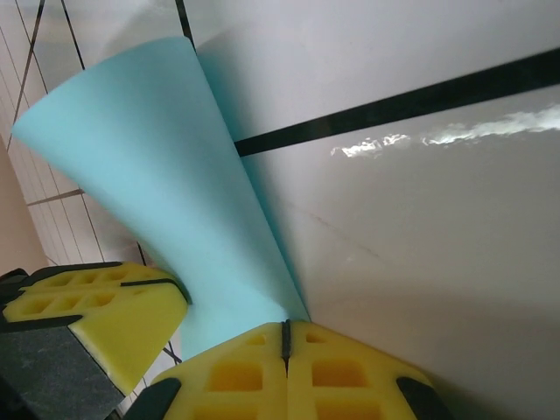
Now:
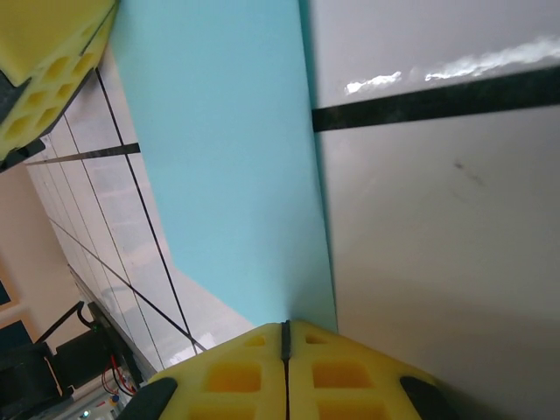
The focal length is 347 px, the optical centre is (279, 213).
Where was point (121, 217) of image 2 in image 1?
hidden
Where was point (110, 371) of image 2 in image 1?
out of view
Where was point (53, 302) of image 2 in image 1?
hidden
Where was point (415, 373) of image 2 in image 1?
on the gripper
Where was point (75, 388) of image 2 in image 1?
out of view
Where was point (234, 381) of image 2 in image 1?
on the gripper
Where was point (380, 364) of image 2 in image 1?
on the gripper
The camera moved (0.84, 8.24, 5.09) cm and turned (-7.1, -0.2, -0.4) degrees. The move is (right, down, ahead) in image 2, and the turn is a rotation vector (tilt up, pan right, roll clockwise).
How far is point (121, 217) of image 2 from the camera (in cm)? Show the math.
Match in image 1: hidden, so can't triangulate
Estimated depth ≈ 20.1 cm
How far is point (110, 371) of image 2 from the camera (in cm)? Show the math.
Match in image 1: out of view, so can't triangulate
Estimated depth ≈ 47.0 cm
